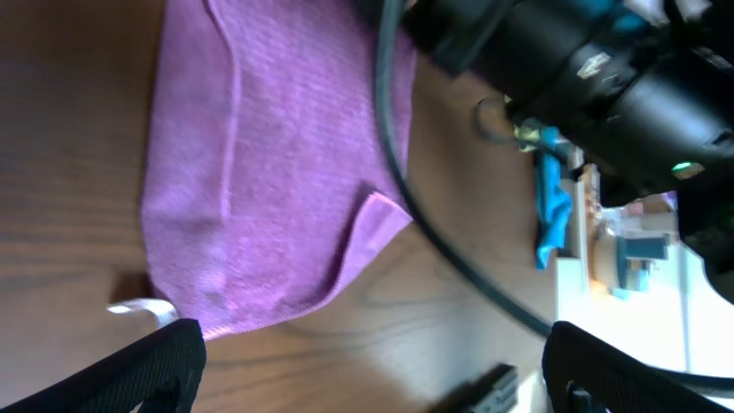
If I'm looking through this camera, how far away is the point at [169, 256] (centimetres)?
21.3 centimetres

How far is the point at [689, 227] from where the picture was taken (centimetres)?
15.2 centimetres

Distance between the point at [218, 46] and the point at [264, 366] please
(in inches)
8.5 inches

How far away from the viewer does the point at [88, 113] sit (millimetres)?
189 millimetres

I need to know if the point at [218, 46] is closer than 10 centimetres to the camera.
nope

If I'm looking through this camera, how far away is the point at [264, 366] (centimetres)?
26.2 centimetres

